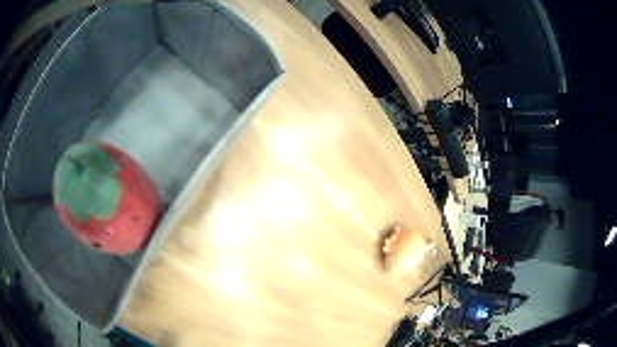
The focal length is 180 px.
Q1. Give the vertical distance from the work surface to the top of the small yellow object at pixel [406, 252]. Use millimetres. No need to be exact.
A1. 100 millimetres

